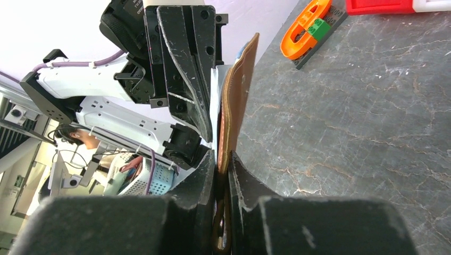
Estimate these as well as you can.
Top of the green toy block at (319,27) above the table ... 33 mm
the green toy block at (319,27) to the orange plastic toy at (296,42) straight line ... 87 mm
